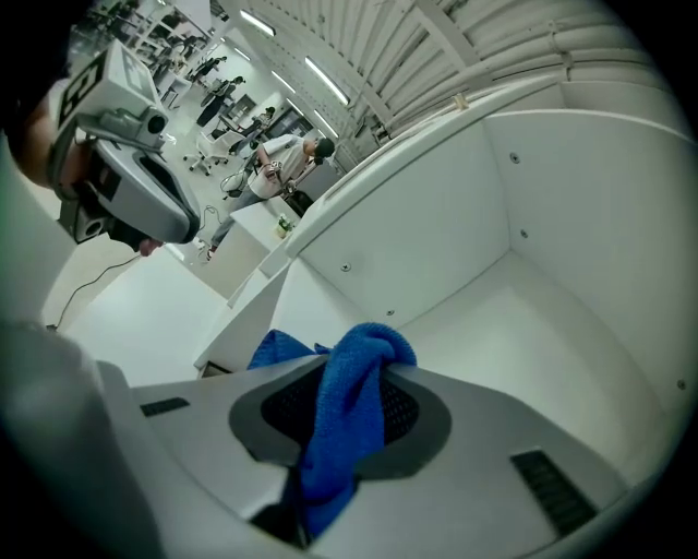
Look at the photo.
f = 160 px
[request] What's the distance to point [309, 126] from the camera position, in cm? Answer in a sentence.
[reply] The z-distance from the camera to point [309, 126] is 321.1 cm.
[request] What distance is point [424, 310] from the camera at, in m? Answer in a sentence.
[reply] The camera is separated from point [424, 310] by 0.296 m.
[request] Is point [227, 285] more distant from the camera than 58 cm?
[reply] Yes.
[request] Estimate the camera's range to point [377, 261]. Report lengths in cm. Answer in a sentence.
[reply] In this image, the depth of point [377, 261] is roughly 22.5 cm.
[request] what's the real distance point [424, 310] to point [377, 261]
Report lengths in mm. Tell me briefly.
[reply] Straight-line distance, point [424, 310] to point [377, 261]: 155 mm.
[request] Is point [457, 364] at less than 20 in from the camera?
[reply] Yes.
